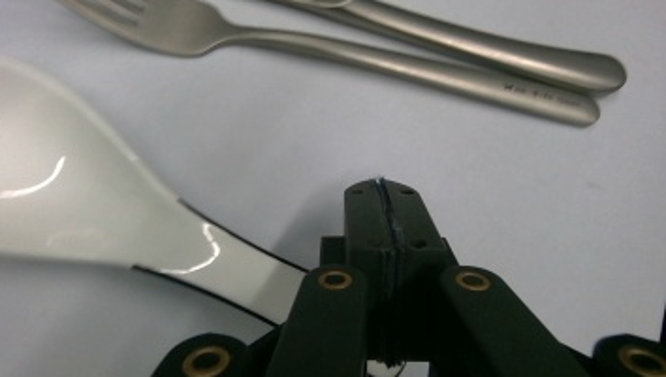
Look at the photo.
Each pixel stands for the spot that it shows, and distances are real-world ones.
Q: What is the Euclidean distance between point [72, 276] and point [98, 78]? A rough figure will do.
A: Approximately 6 centimetres
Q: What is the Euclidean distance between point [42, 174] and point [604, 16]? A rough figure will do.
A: Approximately 20 centimetres
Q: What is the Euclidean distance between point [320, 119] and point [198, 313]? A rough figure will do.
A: Approximately 6 centimetres
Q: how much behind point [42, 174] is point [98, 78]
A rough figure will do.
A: Approximately 2 centimetres
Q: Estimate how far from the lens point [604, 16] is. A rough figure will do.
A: Approximately 16 centimetres
